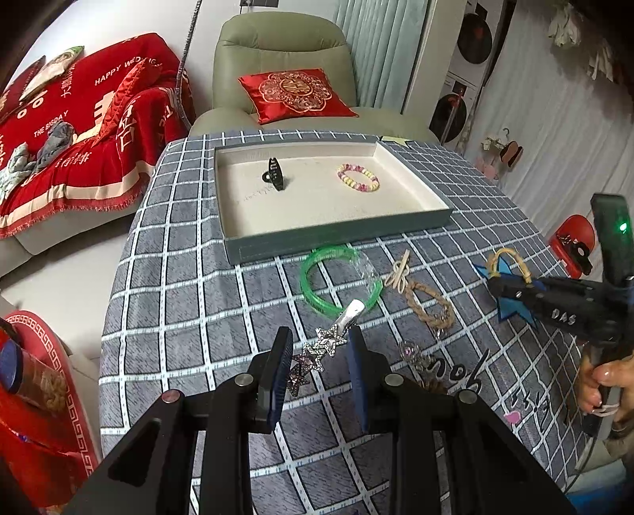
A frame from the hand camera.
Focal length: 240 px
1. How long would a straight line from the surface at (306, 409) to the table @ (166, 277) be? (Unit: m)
Around 0.176 m
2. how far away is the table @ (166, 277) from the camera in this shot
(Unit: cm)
Around 20.6 cm
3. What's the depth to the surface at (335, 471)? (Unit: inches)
Around 5.0 in
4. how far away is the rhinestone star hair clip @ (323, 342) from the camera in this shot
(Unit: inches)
Around 5.1 in
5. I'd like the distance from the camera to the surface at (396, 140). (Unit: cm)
Around 54.1 cm
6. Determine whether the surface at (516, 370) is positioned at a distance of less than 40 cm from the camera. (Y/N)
Y
